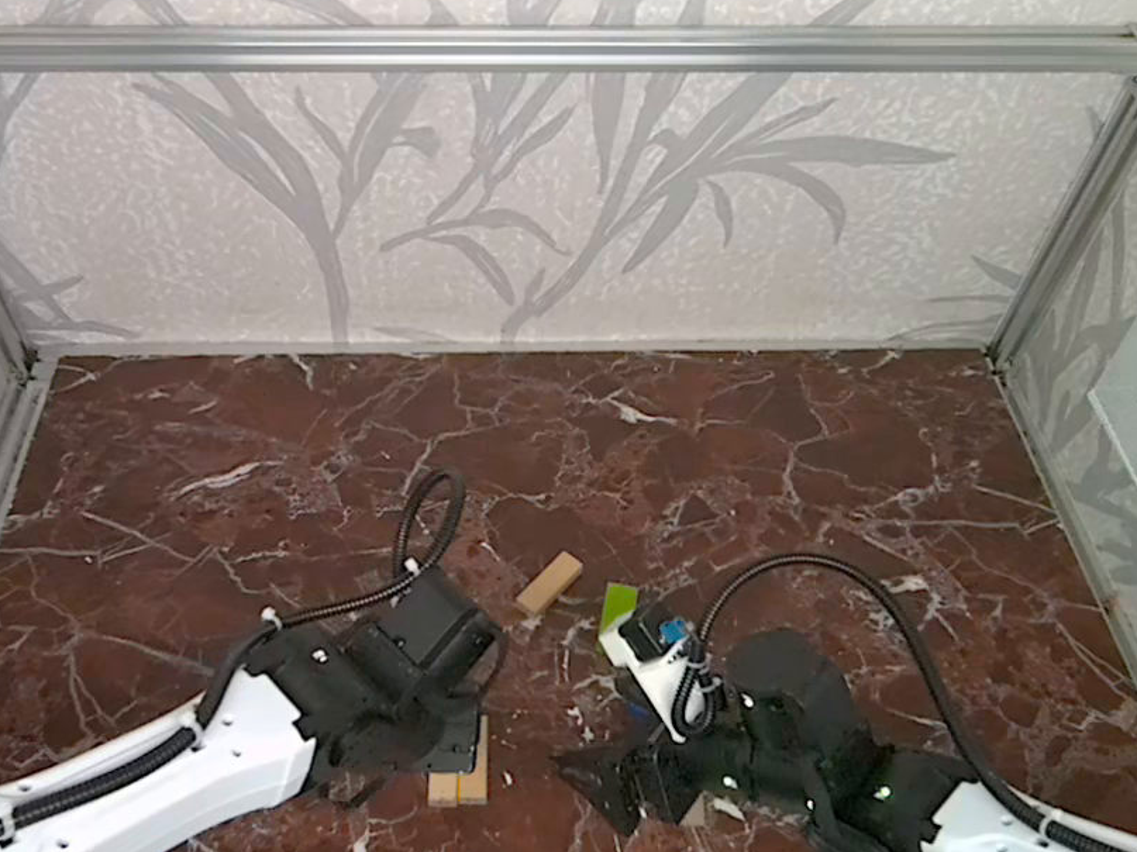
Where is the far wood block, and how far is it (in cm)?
(553, 576), 102.8 cm
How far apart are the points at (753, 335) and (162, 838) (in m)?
0.98
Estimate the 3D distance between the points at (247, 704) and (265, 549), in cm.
52.5
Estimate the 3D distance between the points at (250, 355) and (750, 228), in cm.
59.9
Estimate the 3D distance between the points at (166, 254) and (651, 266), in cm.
55.6
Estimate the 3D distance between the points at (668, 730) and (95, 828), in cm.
40.0
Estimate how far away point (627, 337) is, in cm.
128.2
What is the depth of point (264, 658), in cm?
57.9
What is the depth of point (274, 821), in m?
0.88
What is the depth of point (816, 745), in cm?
63.9
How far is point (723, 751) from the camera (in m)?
0.71
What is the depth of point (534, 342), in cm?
127.7
